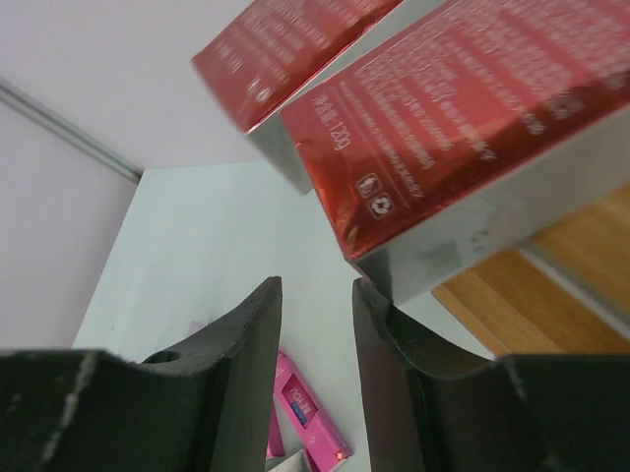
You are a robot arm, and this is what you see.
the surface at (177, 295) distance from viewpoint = 73.0 centimeters
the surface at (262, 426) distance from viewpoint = 9.9 centimeters
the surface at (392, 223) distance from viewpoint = 8.6 centimeters
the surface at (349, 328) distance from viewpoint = 55.6 centimeters
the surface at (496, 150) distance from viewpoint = 8.3 centimeters
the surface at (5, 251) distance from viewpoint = 72.8 centimeters
